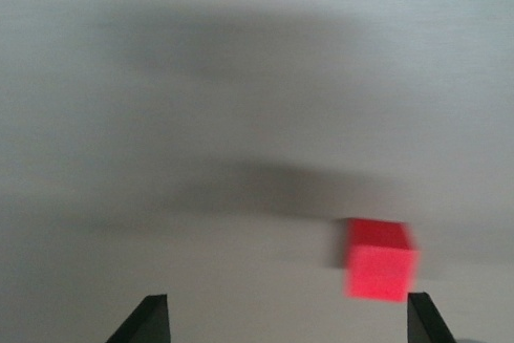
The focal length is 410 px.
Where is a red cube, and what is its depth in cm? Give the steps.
Position in the image: (382, 262)
Opposite edges: (375, 299), (383, 220)
Size in pixels = sqrt((383 - 375)^2 + (299 - 220)^2) = 79 px
Real size ≈ 4.5 cm
Distance = focal length * real size / size in pixels = 410 * 4.5 / 79 = 23.4 cm
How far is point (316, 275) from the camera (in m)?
0.26
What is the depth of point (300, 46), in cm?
22.0
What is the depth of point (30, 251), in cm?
26.6
